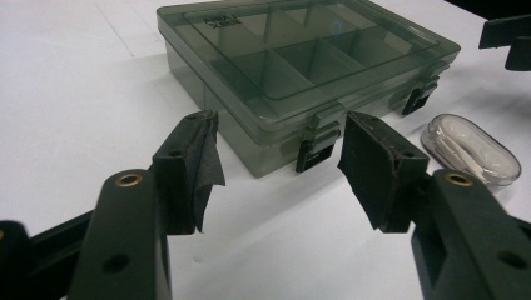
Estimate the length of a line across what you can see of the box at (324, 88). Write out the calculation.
Physical size: about 19.8 cm
Edge pixels: (183, 88), (436, 88)
Size in the image = 436 - 183 = 253 px
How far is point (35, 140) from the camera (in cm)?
15.6
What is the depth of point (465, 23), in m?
0.42
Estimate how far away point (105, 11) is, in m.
0.27
